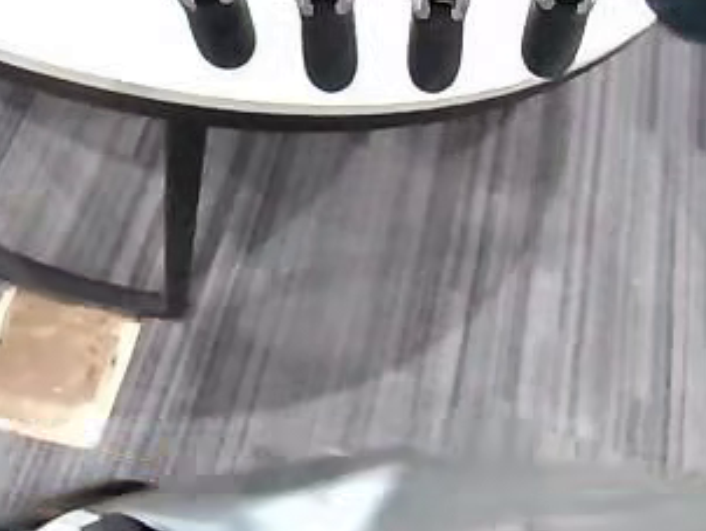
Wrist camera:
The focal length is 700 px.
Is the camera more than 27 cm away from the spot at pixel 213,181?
yes

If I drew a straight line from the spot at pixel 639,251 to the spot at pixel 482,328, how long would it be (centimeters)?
21.8

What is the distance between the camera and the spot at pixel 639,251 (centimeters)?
76.0

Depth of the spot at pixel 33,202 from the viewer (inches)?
25.0

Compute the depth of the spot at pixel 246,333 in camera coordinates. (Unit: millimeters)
632

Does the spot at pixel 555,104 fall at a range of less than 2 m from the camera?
yes

